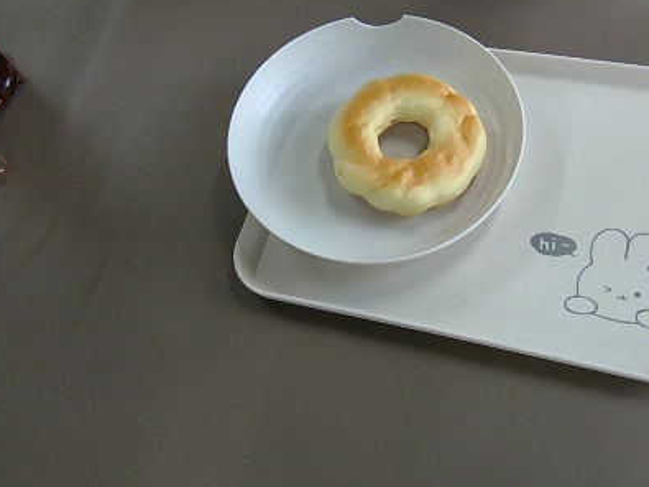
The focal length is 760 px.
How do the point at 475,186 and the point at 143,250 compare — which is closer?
the point at 475,186

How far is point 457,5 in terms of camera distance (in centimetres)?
58.4

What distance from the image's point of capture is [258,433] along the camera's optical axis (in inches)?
18.19

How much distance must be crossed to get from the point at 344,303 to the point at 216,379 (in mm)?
94

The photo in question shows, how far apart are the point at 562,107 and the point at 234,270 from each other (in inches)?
9.93

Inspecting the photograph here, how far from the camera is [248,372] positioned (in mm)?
482

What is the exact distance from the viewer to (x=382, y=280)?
49.0 cm

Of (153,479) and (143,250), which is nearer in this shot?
(153,479)

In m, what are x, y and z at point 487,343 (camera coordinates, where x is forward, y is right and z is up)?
(0.448, 0.097, -0.059)

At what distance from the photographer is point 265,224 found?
0.487 m

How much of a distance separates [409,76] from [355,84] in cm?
5.2

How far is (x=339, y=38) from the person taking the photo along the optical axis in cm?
55.6

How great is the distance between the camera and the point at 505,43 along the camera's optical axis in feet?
1.825

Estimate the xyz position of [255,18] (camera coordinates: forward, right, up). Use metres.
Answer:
(0.627, -0.055, 0.182)

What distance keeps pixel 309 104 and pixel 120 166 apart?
15.2 centimetres

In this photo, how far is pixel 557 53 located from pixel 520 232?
5.86 inches

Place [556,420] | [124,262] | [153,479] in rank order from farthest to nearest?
[124,262] → [153,479] → [556,420]

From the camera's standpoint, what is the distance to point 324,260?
1.660ft

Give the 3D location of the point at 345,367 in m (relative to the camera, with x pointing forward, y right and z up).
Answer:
(0.469, 0.013, -0.077)

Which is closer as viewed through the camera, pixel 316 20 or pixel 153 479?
pixel 153 479

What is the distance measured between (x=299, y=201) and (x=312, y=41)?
0.122 m

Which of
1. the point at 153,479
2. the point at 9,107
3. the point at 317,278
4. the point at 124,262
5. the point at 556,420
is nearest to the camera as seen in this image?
the point at 556,420

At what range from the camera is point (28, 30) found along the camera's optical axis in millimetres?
680
